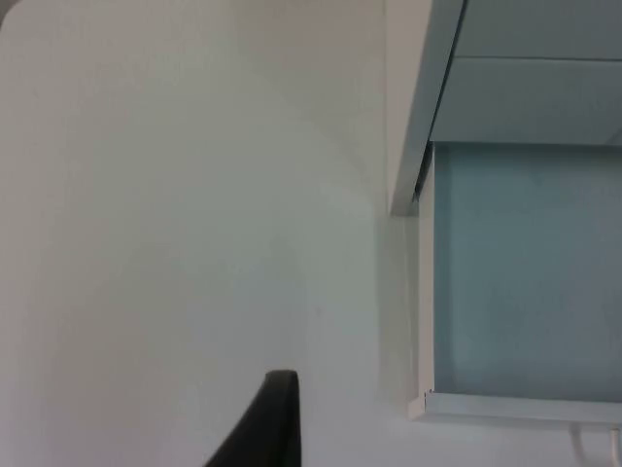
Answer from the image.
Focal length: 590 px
Please tell me whether the spot at column 322, row 438 or the spot at column 31, row 242 is farther from the camera.

the spot at column 31, row 242

Please tell me whether the spot at column 431, row 319 or the spot at column 344, row 164 is farther from the camera.

the spot at column 344, row 164

Please tell me whether the spot at column 206, row 198 or the spot at column 157, row 27 is farther from the camera.

the spot at column 157, row 27

distance camera the spot at column 575, row 337
A rough figure will do.

around 17 in

How long would a straight line from the spot at column 344, row 164 to the spot at column 431, row 319 be? A rough figure will do.

around 6 in

